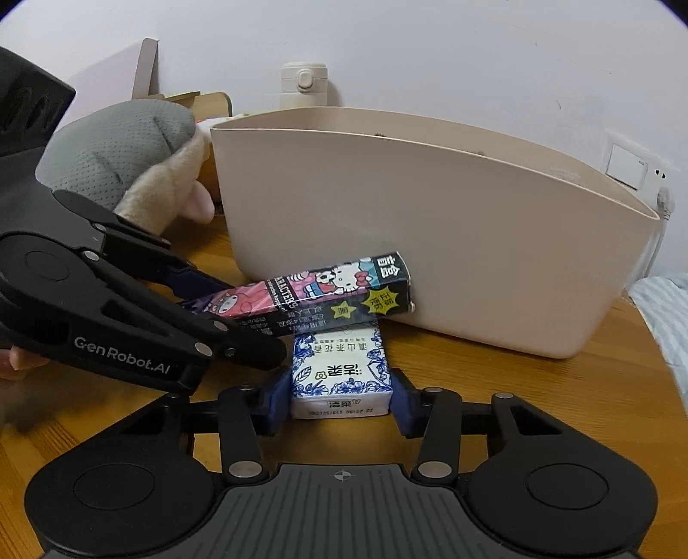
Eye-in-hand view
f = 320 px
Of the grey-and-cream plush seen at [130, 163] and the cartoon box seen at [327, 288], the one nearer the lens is the cartoon box.
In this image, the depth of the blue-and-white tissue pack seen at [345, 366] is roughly 13.8cm.
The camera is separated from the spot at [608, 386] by 16.7cm.
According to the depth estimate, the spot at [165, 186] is 23.0cm from the camera.
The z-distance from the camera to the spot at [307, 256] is 19.4cm.
